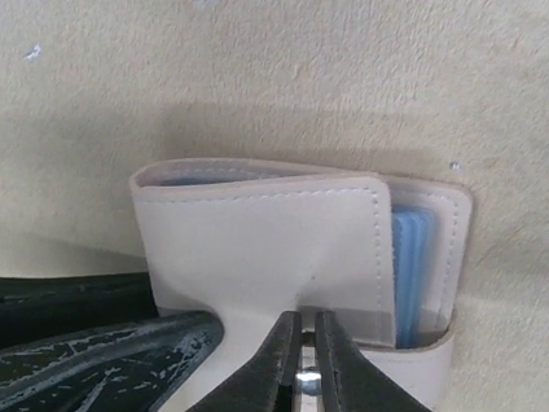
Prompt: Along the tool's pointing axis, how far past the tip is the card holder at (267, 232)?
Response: 1.3 centimetres.

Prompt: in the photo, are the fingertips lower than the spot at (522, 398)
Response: No.

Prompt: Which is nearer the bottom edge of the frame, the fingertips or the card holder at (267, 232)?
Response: The fingertips.

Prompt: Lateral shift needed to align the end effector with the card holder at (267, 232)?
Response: 1.0 centimetres to the left.

